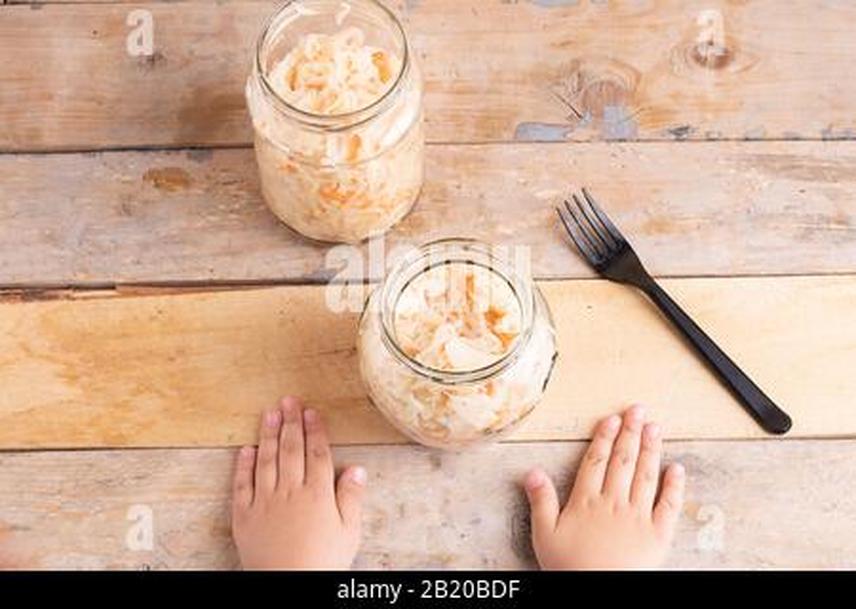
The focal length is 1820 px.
(1) What's the range from the camera to the glass jar at (455, 345)? Answer in a sentence.
Solution: The image puts the glass jar at (455, 345) at a depth of 0.928 m.
(2) Give the depth of the black plastic fork relative to the camera. Tell me briefly.
Solution: The black plastic fork sits 1.032 m from the camera.
(3) Find the depth of the spot at (617, 364). Answer in a sentence.
Solution: Measured from the camera, the spot at (617, 364) is 1.029 m away.
(4) I'm checking: the spot at (607, 488) further than 2 m from the camera? (yes/no)
Solution: no
